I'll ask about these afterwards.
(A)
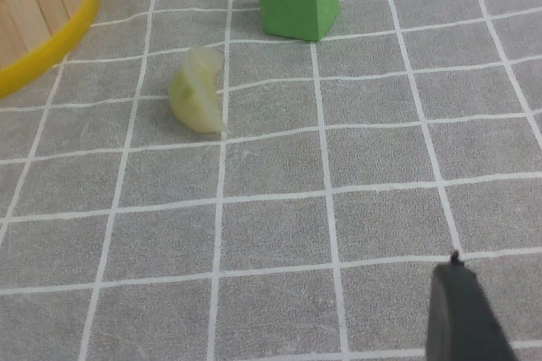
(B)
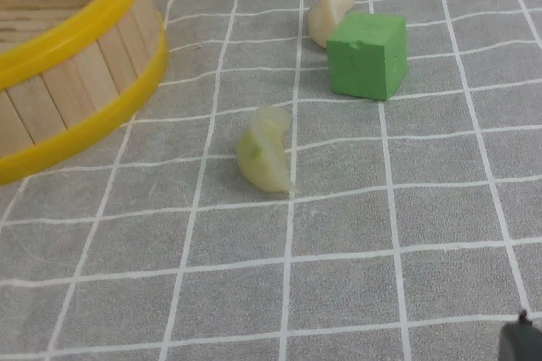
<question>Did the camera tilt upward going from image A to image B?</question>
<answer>Yes</answer>
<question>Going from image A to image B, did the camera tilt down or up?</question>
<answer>Up</answer>
